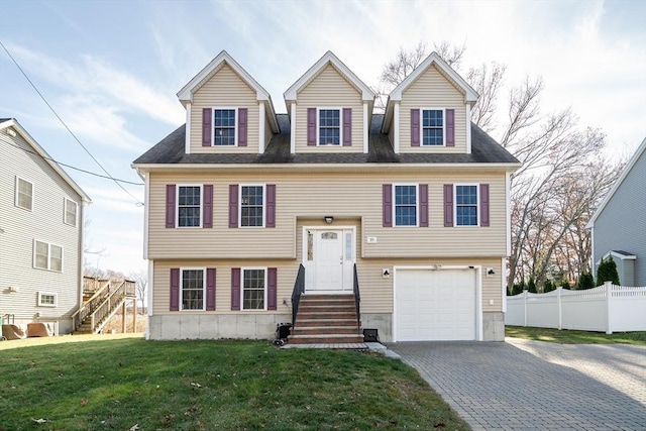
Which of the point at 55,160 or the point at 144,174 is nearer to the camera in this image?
the point at 144,174

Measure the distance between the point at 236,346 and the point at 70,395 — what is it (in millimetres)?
4641

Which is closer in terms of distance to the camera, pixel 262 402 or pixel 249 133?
pixel 262 402

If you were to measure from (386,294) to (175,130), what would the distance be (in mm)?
9326

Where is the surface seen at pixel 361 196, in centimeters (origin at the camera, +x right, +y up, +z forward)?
(120, 59, 1511)

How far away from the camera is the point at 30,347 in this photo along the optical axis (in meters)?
12.8

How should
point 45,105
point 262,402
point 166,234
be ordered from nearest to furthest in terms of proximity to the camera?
point 262,402, point 166,234, point 45,105

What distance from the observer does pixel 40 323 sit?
1909 cm

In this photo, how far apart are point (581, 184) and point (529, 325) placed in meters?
12.6

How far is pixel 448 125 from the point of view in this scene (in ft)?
51.2

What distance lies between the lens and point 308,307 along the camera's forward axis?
14.3 meters

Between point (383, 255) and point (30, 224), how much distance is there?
14.3 meters

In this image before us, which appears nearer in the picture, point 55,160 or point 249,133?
point 249,133

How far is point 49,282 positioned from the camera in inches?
809

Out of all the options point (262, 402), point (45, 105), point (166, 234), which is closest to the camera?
point (262, 402)

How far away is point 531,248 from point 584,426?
30111 millimetres

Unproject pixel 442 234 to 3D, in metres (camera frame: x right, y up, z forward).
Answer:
(3.66, -0.59, 14.93)

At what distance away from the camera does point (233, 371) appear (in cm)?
842

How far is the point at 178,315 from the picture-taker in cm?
1494

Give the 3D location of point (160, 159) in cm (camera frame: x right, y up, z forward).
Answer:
(-502, 172, 1510)

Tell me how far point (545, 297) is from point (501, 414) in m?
15.4

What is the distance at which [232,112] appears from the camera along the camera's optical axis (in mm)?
15602

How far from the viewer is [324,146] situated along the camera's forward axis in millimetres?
15500
